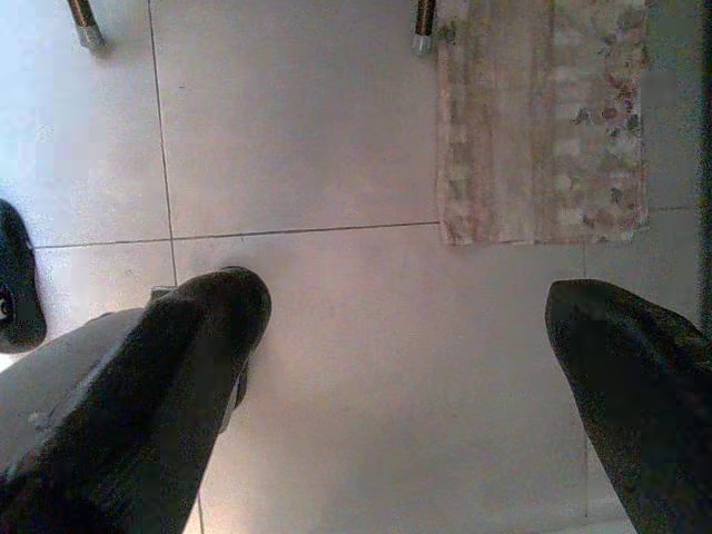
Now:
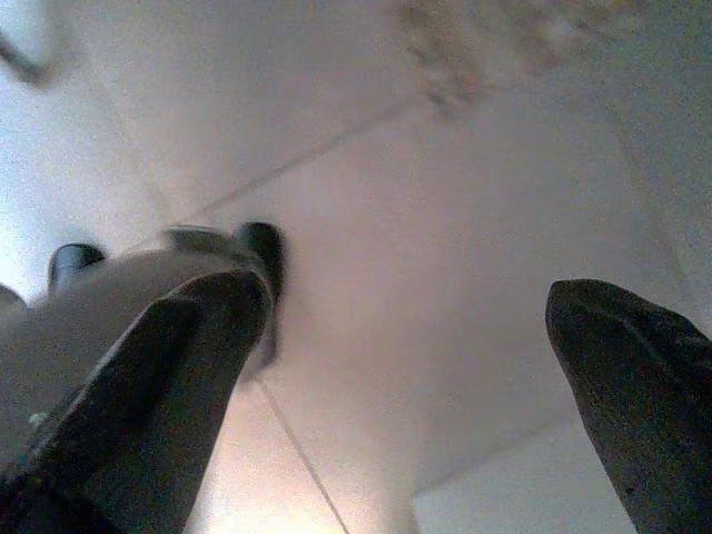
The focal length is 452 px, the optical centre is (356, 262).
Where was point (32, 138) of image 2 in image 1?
[68, 102]
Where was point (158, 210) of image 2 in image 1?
[161, 219]
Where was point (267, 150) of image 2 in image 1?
[287, 209]
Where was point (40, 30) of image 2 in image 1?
[125, 13]
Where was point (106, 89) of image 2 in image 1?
[162, 91]
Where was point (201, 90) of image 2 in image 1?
[251, 131]
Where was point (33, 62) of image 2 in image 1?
[105, 38]
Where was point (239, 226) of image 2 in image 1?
[231, 265]
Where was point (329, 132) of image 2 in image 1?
[349, 218]
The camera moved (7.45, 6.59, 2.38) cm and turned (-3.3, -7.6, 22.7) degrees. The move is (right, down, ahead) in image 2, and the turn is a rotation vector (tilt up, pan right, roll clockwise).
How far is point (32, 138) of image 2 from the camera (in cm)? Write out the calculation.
Same point in image 1: (68, 102)
Lens distortion: small
Without the rotation = (68, 102) rotated by (3.3, 7.6, -22.7) degrees = (101, 192)
Shift in x = 101 - 32 = 69 px
Pixels from centre = 101 - 356 = -255 px
Depth = (focal length * move right - pixels from centre * move ahead) / shift = (452 * 7.45 - (-255) * 2.38) / 69 = (3367.4 - (-606.9)) / 69 = 3974.3 / 69 = 57.6 cm
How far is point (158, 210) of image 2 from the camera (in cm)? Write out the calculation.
Same point in image 1: (161, 219)
Lens distortion: small
Without the rotation = (161, 219) rotated by (3.3, 7.6, -22.7) degrees = (221, 260)
Shift in x = 221 - 158 = 63 px
Pixels from centre = 221 - 356 = -135 px
Depth = (focal length * move right - pixels from centre * move ahead) / shift = (452 * 7.45 - (-135) * 2.38) / 63 = (3367.4 - (-321.3)) / 63 = 3688.7 / 63 = 58.6 cm
